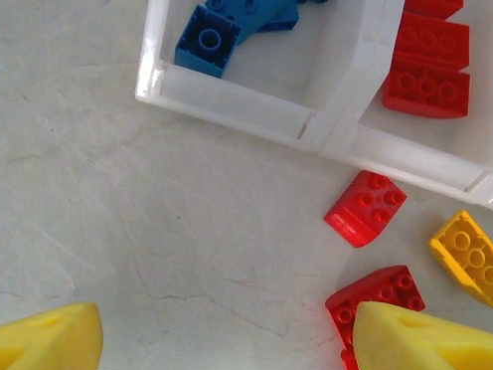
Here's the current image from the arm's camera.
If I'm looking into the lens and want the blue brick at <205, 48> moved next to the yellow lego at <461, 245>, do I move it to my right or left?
left
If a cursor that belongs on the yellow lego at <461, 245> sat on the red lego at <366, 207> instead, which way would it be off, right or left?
left
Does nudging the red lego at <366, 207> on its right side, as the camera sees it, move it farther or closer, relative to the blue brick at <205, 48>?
closer
